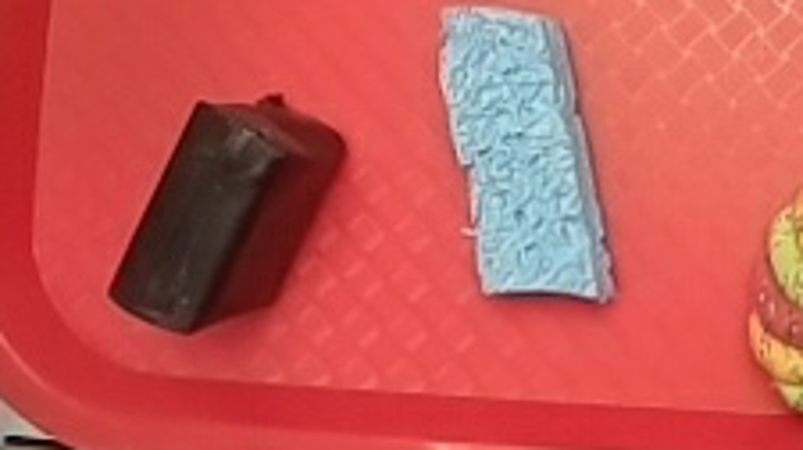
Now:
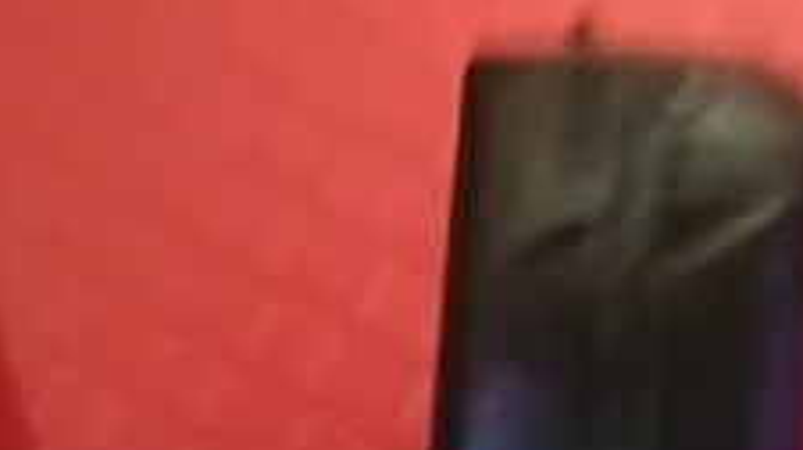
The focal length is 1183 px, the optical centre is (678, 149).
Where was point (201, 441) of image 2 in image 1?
[76, 201]
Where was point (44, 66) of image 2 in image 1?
[72, 44]
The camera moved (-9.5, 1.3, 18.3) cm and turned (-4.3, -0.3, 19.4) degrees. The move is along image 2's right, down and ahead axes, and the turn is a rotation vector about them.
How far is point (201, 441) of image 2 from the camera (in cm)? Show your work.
Match in image 1: (76, 201)
Lens distortion: too large to triangulate
Depth ~ 11.5 cm
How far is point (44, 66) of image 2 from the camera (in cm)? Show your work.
Match in image 1: (72, 44)
Lens distortion: too large to triangulate
Depth ~ 11.7 cm
